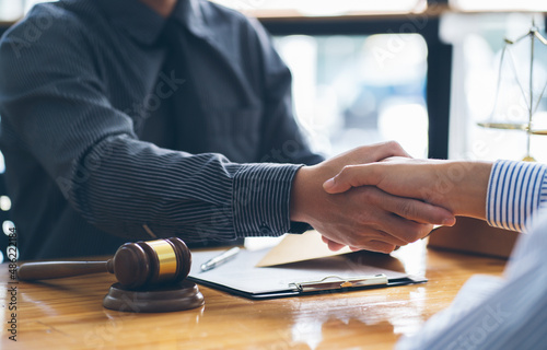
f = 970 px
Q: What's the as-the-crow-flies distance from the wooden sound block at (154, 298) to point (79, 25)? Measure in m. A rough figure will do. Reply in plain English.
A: Best guess: 0.61m.
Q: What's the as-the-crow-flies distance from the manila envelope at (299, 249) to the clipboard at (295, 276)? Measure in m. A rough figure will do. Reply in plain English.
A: Best guess: 0.09m.
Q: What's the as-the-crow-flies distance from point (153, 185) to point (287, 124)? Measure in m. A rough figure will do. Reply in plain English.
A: Best guess: 0.52m.
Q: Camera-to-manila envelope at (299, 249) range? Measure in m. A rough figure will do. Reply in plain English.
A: About 1.19m.
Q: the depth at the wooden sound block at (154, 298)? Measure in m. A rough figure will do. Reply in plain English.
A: Roughly 0.98m from the viewpoint.
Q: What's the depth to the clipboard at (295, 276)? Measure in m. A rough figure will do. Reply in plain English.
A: That's 1.10m.
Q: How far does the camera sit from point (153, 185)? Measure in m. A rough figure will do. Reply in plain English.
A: Maybe 1.20m.
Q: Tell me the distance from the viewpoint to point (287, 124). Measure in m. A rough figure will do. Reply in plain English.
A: I'd estimate 1.68m.
